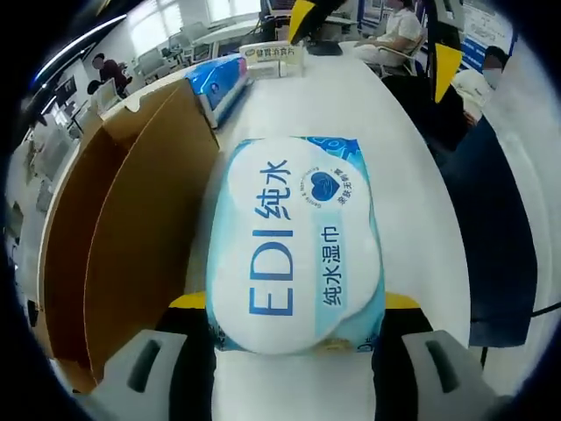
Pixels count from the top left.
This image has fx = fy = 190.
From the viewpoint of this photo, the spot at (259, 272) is 74 mm away.
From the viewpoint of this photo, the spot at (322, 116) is 207 mm away.
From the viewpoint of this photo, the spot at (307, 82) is 255 mm away.
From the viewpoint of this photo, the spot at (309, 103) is 221 mm away.
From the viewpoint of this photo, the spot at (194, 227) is 146 mm away.
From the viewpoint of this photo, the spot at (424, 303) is 109 mm away.
